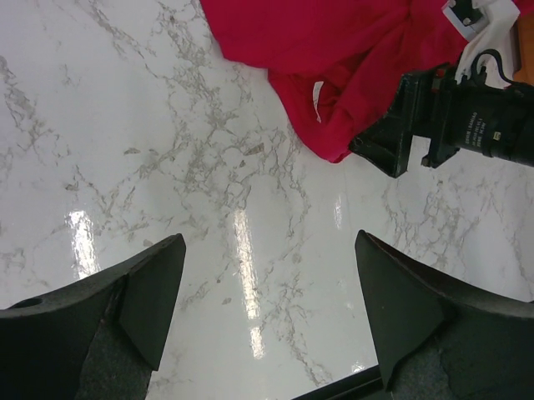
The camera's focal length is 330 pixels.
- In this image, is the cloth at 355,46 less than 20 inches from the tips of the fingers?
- Yes
